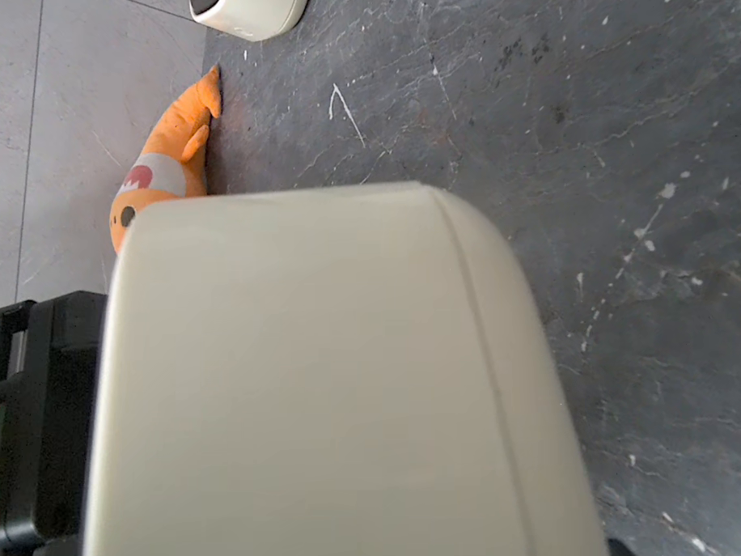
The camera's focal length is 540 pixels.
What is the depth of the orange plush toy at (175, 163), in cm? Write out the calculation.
Real size ≈ 7.2 cm
Opposite edges: (145, 146), (204, 180)
Size in pixels = √((204 − 145)² + (180 − 146)²) = 68 px
Distance from the camera = focal length × real size ÷ size in pixels = 540 × 7.2 ÷ 68 = 57.2 cm
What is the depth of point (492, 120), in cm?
27.9
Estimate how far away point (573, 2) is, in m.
0.243
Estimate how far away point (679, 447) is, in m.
0.197
